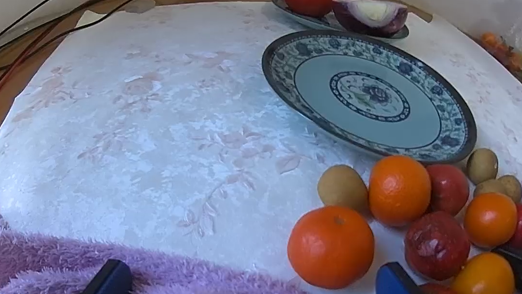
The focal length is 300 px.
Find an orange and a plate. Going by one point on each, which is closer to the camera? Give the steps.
Orange: pixel (332, 241), depth ≈ 10.4 cm
Plate: pixel (364, 90), depth ≈ 21.4 cm
Compare the depths: 10.4 < 21.4
Closer: orange
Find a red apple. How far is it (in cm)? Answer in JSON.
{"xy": [450, 191], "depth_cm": 12.6}
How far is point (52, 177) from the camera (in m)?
0.147
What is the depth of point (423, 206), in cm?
12.3
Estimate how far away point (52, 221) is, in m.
0.129
